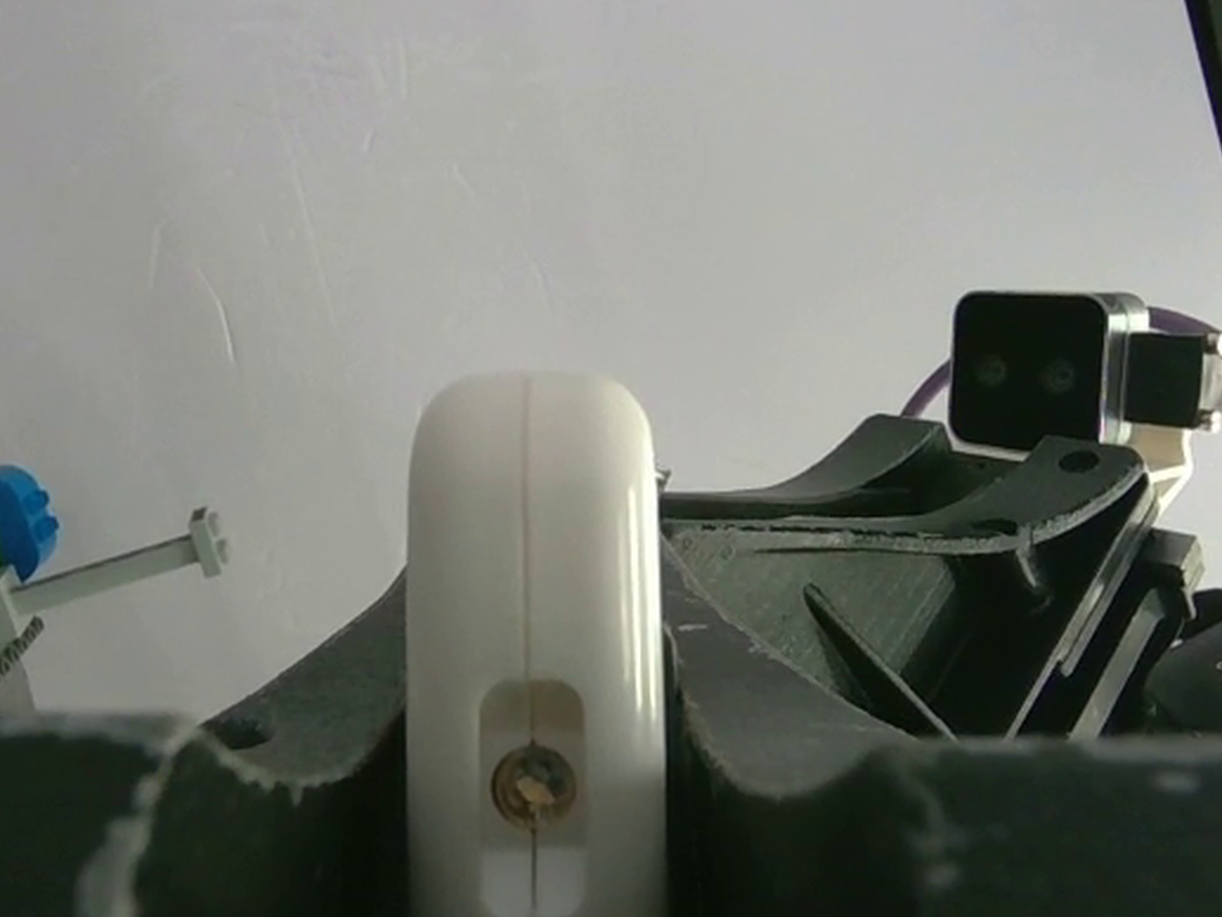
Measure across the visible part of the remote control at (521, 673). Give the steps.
True size ≈ 1.8 cm
Opposite edges: (407, 673), (663, 673)
Apparent size = 663 − 407 = 256 px
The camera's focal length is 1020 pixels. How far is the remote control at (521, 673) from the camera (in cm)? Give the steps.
Distance from the camera = focal length × true size ÷ apparent size = 1020 × 1.8 ÷ 256 = 7.2 cm
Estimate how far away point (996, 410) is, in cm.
26.7
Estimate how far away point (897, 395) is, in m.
0.749
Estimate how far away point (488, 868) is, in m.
0.068
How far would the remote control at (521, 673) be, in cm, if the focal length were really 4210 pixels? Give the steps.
Distance from the camera = focal length × true size ÷ apparent size = 4210 × 1.8 ÷ 256 = 29.6 cm
